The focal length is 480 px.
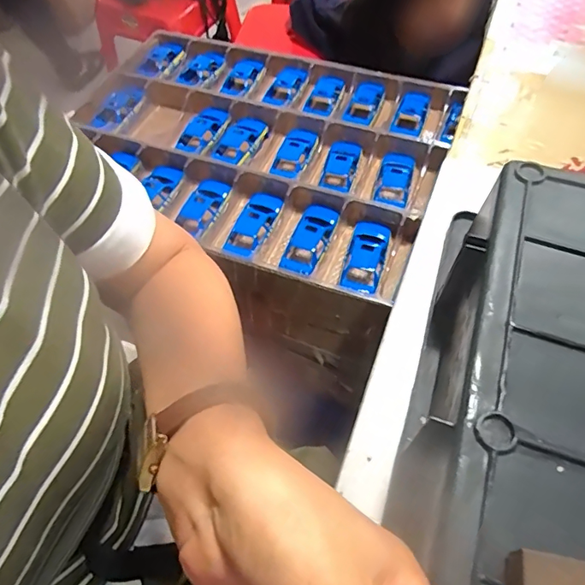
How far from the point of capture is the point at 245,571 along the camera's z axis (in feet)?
0.507

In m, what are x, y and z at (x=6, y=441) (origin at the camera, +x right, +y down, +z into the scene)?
(-0.127, 0.066, 0.213)

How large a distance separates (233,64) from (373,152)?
1.144ft

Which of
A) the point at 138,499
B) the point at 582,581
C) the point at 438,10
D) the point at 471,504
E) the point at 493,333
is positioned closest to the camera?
the point at 582,581

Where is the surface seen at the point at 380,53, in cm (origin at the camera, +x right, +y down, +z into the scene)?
(17.3, -47.1, 94.7)

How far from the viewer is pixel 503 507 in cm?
23.0

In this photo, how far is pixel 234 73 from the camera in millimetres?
891

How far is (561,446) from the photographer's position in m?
0.233

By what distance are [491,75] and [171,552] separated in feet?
2.021

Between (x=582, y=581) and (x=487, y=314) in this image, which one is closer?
(x=582, y=581)

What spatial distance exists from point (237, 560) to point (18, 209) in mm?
185

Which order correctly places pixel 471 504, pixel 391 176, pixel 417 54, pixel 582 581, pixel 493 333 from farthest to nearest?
pixel 417 54 > pixel 391 176 > pixel 493 333 > pixel 471 504 > pixel 582 581

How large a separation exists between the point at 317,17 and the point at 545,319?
103.9cm

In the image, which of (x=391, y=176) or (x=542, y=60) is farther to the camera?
(x=391, y=176)

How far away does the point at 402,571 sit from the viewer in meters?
0.171

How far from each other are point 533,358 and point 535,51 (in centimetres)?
49.8

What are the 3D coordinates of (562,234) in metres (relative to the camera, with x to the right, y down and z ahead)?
(0.170, -0.036, 0.302)

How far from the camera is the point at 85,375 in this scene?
246 millimetres

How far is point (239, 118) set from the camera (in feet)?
2.609

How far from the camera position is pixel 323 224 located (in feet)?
2.108

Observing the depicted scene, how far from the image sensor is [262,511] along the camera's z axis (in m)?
0.160

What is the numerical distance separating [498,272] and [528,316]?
3.4 centimetres

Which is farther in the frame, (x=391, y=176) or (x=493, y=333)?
(x=391, y=176)
